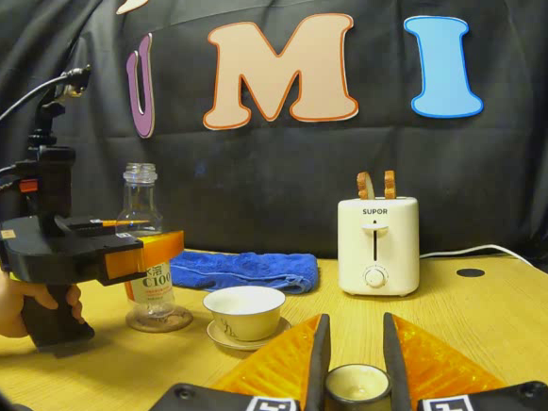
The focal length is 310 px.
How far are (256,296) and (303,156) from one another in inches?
16.84

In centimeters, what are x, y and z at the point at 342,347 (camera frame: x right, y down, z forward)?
(6.5, 18.0, 29.5)

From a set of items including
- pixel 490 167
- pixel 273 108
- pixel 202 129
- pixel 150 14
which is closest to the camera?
pixel 490 167

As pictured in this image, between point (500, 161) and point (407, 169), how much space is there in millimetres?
213

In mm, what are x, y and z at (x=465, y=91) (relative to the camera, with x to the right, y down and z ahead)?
(407, -289, 518)

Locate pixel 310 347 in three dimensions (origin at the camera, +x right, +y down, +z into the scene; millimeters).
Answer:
(11, 64, 108)

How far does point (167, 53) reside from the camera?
0.773 meters

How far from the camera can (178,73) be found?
29.89 inches

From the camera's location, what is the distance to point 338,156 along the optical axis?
0.654m

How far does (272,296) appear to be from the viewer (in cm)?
33.4

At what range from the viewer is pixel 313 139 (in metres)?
0.665

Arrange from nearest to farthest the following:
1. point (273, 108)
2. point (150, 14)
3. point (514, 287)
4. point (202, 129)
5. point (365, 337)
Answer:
point (365, 337) < point (514, 287) < point (273, 108) < point (202, 129) < point (150, 14)

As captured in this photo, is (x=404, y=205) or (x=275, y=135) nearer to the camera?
(x=404, y=205)

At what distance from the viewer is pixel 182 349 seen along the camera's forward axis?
12.01 inches

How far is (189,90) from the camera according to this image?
0.750 meters

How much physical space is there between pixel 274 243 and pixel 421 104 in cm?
52.1

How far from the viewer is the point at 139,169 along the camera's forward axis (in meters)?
0.341

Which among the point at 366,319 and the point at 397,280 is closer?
the point at 366,319

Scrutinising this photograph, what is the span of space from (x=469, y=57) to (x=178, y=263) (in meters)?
0.832

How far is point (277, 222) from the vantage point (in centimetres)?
74.3

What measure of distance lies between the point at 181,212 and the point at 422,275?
0.644 metres

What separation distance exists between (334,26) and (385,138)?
1.151 feet
